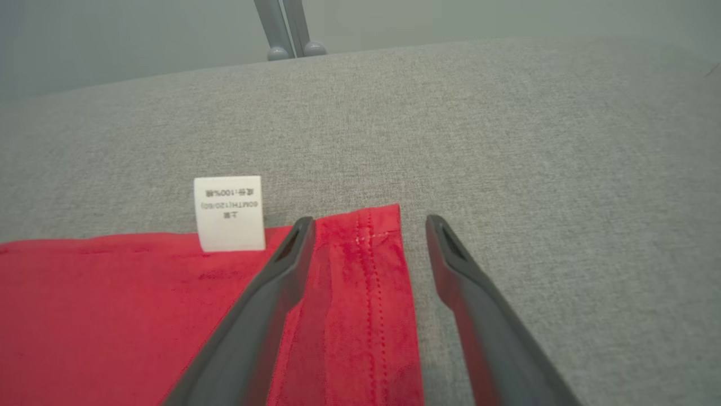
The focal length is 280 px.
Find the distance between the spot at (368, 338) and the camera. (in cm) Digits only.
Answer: 10.3
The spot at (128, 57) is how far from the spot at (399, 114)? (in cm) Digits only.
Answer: 59.2
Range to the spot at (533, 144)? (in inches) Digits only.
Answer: 6.3
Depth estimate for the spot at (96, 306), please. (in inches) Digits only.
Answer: 4.6
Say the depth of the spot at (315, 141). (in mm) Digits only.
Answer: 170
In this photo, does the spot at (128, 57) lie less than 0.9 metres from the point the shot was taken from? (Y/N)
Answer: Y.
